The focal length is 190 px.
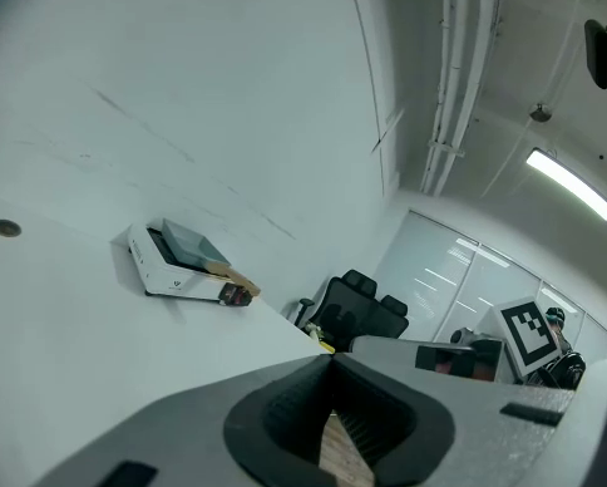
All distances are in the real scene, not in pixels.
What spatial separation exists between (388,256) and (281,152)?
2.103m

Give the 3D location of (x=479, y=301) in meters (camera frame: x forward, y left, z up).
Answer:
(1.749, -2.243, -0.712)

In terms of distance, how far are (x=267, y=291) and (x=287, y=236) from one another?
36.9cm

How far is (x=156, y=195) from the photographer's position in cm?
50.5

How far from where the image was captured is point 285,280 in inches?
49.86

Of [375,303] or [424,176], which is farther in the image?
[424,176]

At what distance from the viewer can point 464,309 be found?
1814mm

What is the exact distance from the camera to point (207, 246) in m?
0.627

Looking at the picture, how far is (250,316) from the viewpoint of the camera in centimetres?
57.4

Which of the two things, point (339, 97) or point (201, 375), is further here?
point (339, 97)

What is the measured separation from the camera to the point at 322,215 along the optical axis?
128.8 centimetres

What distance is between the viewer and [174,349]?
278 mm

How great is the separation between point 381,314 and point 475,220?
1.913 meters

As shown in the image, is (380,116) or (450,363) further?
(380,116)

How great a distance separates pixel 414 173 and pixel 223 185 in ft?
9.135

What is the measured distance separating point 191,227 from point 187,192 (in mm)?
125

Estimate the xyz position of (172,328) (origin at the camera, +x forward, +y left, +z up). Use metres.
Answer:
(0.324, 0.266, -0.161)

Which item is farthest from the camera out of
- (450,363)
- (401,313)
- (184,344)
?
(401,313)

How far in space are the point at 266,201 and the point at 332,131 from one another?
553 mm

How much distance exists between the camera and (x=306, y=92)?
731mm

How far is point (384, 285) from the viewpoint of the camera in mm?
2337

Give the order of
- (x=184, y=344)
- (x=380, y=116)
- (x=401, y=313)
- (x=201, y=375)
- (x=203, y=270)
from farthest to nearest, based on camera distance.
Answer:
(x=401, y=313) → (x=380, y=116) → (x=203, y=270) → (x=184, y=344) → (x=201, y=375)

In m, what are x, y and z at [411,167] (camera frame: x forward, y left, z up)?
(2.524, -1.606, 1.193)
